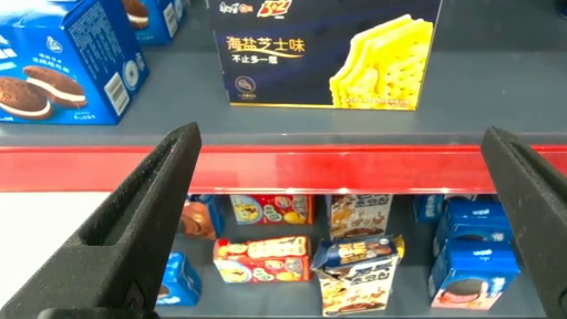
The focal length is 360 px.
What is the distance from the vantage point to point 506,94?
12.68 inches

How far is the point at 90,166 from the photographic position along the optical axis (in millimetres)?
318

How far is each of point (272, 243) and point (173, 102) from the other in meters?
0.338

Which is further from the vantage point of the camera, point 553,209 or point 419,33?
point 419,33

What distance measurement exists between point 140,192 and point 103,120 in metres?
0.252

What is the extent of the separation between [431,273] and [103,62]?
0.570 meters

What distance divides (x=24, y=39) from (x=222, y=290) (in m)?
0.499

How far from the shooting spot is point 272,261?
0.604m

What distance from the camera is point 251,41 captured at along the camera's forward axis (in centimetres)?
28.3

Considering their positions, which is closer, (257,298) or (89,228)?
(89,228)

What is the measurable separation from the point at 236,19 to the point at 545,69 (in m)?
0.306

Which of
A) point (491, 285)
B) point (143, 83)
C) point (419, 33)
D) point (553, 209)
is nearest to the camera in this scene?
point (553, 209)

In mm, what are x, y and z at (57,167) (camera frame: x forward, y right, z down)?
(321, -190, 7)

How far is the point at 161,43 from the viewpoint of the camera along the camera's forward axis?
1.341 feet

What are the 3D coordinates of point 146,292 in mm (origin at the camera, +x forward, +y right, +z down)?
(89, -32, 32)

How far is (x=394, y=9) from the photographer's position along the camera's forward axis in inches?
9.70

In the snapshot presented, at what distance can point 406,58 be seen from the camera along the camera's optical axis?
27.3 centimetres

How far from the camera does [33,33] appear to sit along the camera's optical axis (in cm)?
26.0

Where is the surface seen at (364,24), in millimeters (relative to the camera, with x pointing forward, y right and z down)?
(258, 59, -97)

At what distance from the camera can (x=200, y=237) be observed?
28.29 inches

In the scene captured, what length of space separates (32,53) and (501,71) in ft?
1.315

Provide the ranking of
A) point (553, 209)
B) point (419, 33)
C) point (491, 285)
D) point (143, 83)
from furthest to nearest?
point (491, 285) > point (143, 83) > point (419, 33) > point (553, 209)

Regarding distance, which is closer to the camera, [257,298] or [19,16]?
[19,16]
